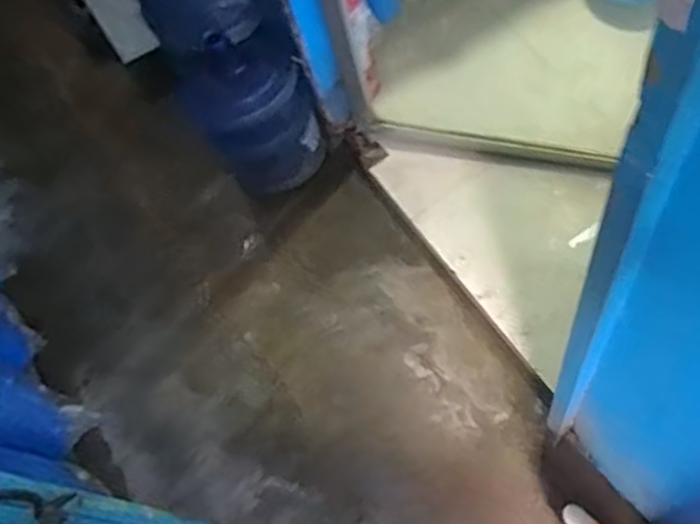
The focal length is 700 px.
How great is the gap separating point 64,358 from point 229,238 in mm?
462

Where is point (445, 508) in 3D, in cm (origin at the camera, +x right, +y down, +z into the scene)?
(21.4, 53.4, 154.7)

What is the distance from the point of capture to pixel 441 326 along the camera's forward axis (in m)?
1.72

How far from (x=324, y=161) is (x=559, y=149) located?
0.63 m

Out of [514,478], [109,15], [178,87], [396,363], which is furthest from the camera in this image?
[109,15]

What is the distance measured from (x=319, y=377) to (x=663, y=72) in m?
1.36

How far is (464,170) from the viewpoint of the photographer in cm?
176.7

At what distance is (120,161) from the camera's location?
2.07m

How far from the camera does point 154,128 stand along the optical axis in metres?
2.05

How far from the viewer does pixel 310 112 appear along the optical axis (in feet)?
5.87

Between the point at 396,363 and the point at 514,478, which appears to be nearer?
the point at 514,478

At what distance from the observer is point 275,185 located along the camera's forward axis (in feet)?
6.20

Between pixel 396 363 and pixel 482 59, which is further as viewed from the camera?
pixel 482 59

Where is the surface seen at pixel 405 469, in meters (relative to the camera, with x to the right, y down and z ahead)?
(0.132, 0.462, 1.602)

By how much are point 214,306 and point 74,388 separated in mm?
352

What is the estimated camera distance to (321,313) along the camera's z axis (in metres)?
1.77

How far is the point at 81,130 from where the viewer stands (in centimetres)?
213.2

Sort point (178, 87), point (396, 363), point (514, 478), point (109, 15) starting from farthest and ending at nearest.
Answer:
point (109, 15) > point (178, 87) > point (396, 363) > point (514, 478)

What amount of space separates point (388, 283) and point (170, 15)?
0.80 meters

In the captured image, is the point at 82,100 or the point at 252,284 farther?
the point at 82,100

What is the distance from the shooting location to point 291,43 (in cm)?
161.9

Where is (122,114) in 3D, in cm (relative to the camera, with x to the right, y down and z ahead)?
(-61.8, -42.0, 210.1)

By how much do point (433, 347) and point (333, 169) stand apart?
1.812ft
